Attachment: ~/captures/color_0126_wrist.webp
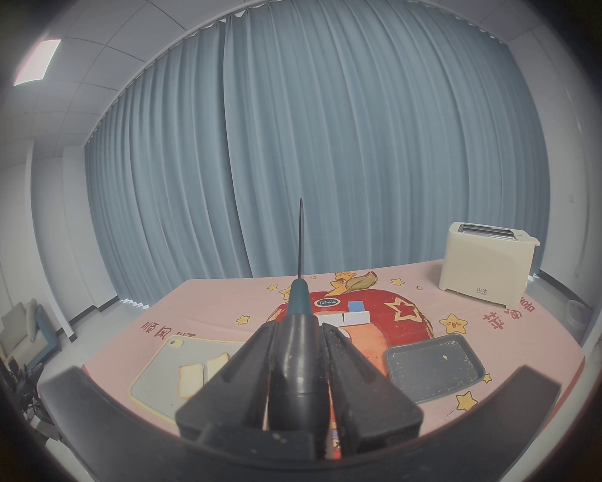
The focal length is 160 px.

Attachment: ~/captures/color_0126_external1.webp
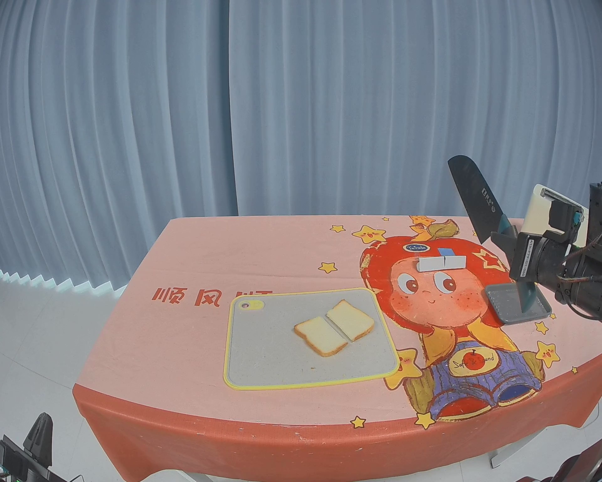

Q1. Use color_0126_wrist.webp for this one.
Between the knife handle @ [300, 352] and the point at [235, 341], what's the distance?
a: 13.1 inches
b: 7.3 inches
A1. a

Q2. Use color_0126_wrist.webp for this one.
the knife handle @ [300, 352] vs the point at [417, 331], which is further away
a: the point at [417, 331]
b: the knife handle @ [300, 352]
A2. a

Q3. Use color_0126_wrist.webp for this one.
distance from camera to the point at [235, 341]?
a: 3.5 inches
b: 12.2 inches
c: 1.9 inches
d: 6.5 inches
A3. b

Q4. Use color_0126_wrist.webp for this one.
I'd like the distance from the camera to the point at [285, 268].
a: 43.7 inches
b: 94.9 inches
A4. a

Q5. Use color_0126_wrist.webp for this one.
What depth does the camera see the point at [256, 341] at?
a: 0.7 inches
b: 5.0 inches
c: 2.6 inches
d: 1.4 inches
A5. c

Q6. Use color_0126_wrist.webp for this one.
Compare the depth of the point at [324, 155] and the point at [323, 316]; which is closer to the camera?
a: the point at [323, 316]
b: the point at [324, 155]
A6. a

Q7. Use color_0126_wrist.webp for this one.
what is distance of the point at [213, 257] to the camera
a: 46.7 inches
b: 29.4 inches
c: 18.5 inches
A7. a

